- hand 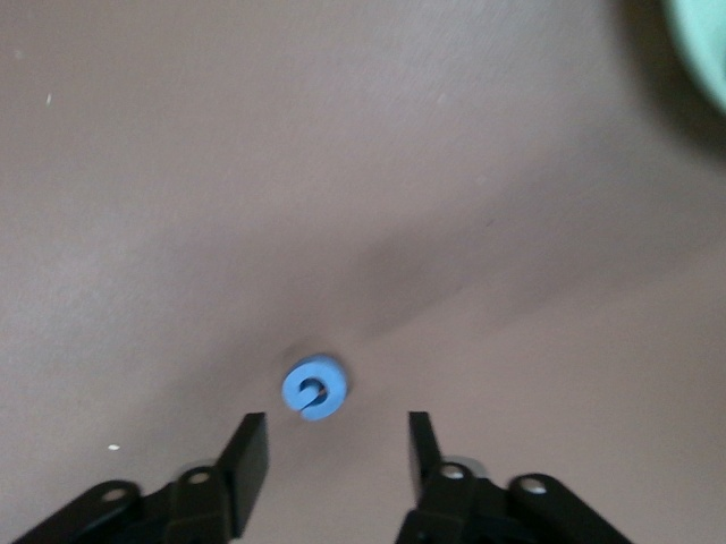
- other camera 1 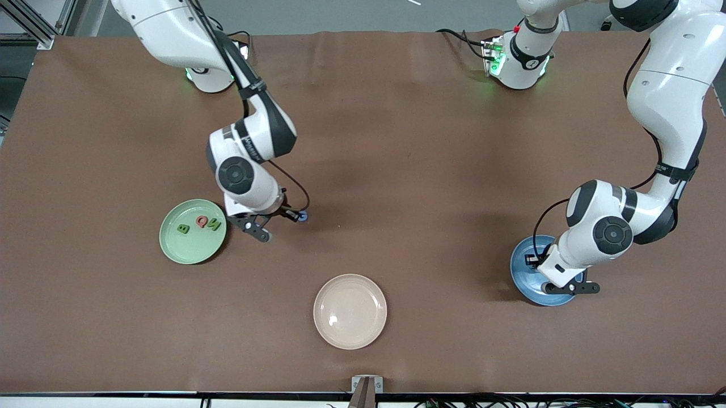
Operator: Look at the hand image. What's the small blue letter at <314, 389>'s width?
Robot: 33 millimeters
